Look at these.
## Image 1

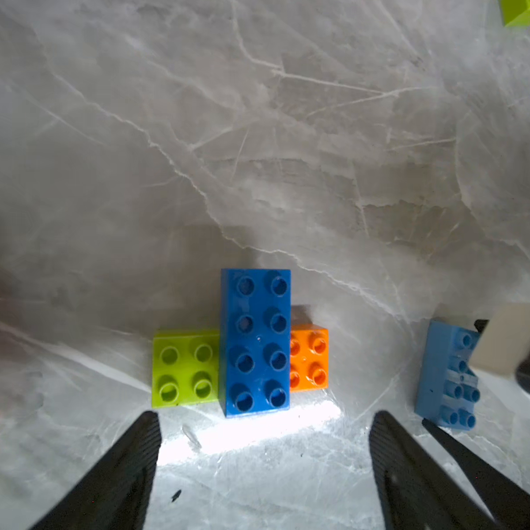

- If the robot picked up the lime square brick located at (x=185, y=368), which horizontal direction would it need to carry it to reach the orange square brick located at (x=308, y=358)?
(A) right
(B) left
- (A) right
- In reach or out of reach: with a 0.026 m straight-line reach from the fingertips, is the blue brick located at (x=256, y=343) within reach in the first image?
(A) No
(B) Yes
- (A) No
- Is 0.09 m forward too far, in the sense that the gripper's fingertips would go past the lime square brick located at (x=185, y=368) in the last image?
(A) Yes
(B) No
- (A) Yes
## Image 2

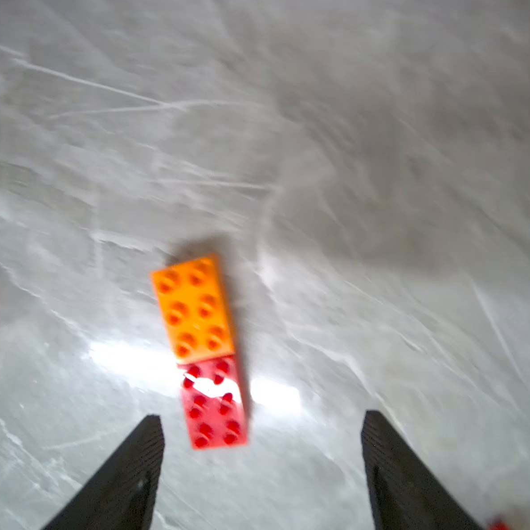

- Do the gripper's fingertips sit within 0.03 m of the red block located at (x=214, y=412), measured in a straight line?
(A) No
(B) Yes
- (A) No
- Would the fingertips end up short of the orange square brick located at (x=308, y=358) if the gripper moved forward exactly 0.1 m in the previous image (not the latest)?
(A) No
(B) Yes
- (A) No
